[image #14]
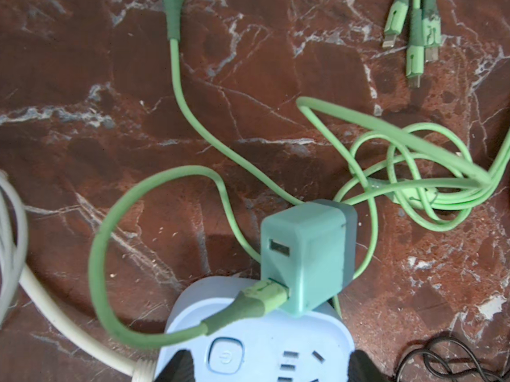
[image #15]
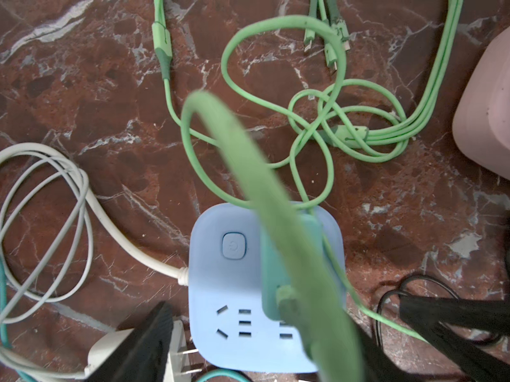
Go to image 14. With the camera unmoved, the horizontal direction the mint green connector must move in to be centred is left.
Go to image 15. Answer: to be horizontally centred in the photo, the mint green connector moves right.
